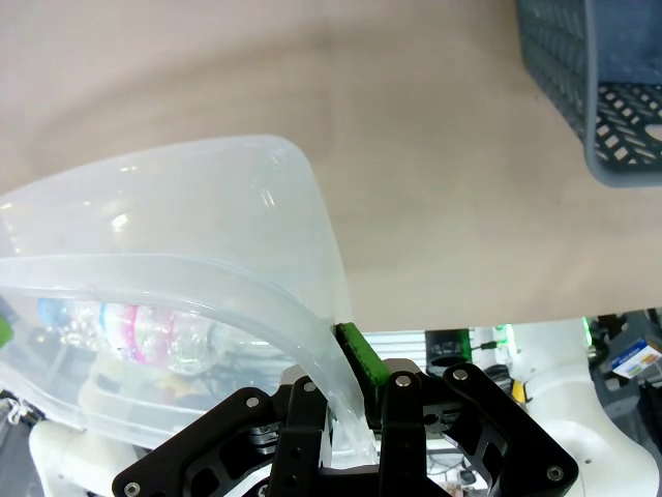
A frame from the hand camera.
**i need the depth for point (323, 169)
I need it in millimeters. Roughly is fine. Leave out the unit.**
299

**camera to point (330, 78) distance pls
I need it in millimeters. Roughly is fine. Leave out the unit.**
246

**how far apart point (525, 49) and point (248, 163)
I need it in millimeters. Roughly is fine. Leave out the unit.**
230

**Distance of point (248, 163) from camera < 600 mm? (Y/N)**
Y.

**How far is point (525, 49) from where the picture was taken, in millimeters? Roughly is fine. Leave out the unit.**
203

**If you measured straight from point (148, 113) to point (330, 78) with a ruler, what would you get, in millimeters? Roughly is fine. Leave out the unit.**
156

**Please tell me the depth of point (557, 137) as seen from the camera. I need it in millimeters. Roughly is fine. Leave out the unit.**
250

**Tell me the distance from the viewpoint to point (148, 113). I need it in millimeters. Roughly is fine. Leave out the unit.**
275

